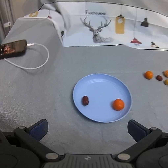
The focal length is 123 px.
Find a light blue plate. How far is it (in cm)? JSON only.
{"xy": [102, 83], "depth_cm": 44.4}
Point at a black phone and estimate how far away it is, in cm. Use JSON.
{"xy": [3, 51], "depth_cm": 27.8}
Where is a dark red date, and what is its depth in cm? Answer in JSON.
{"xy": [85, 100], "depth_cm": 37.9}
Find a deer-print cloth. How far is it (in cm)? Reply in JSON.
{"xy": [125, 29], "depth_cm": 67.0}
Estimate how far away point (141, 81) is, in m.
0.480
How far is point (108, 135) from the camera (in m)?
0.336
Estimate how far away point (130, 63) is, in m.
0.550
